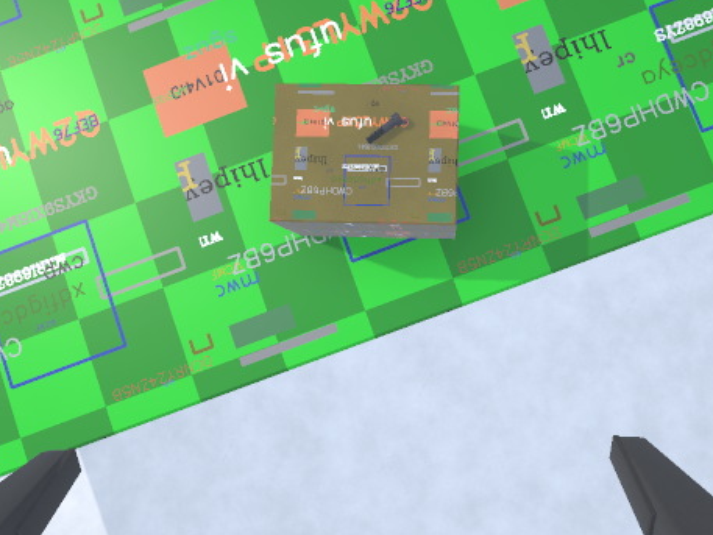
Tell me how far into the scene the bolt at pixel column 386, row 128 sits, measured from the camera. 0.295 metres
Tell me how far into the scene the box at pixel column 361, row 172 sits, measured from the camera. 0.300 metres
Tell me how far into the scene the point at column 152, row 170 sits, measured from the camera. 0.387 metres
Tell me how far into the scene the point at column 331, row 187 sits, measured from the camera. 0.302 metres
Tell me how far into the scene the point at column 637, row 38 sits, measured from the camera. 0.350 metres
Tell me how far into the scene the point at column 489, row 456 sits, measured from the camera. 1.022 metres
